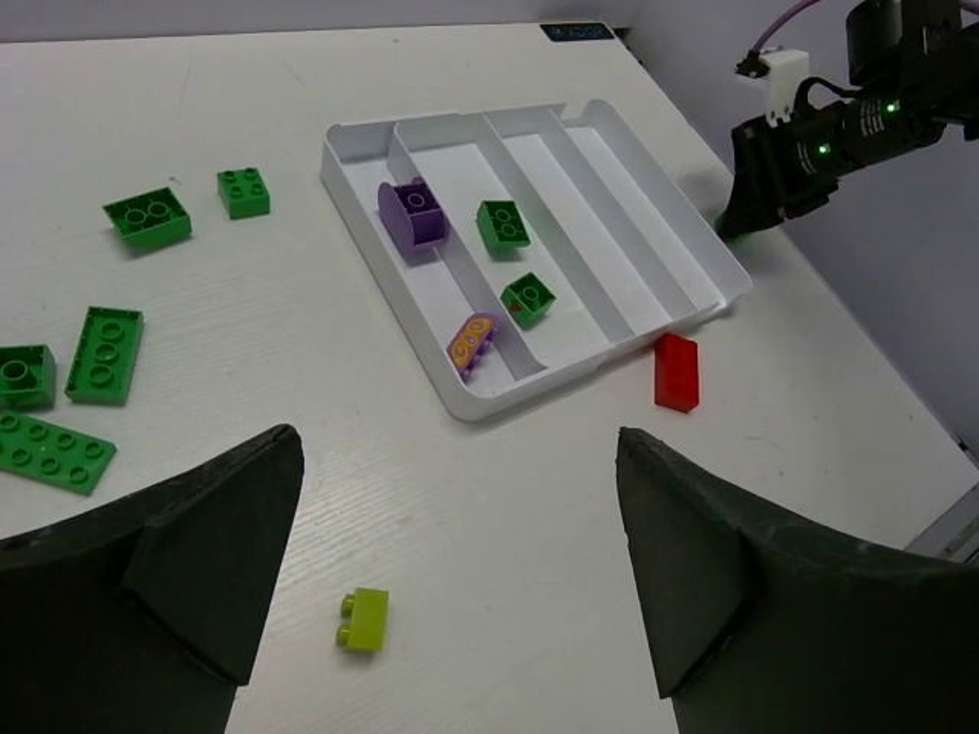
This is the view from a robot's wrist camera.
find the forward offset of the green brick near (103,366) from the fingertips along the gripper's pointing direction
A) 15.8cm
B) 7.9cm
A
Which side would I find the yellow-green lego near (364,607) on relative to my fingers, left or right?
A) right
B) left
B
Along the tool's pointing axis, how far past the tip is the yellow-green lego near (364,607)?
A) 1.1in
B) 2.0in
A
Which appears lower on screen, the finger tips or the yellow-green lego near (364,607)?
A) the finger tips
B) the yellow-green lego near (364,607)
B
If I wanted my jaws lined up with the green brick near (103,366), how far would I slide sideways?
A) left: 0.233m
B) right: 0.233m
A
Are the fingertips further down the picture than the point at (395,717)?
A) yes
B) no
B
